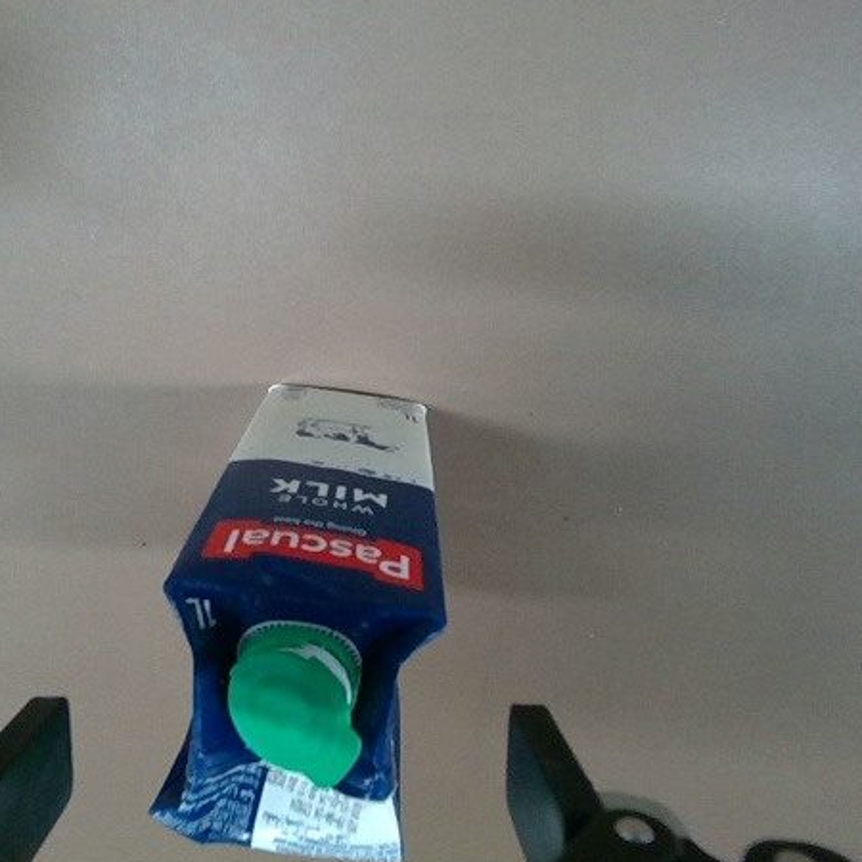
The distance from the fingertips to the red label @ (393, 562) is 5.4 cm.
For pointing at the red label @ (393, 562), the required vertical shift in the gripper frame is up.
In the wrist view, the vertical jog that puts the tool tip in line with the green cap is 1.5 cm up.
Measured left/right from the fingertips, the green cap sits 0.1 cm to the right.
